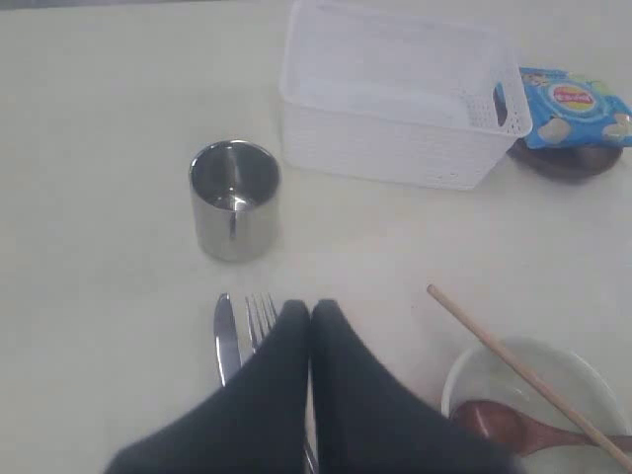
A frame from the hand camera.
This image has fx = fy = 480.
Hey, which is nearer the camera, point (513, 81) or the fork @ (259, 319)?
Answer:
fork @ (259, 319)
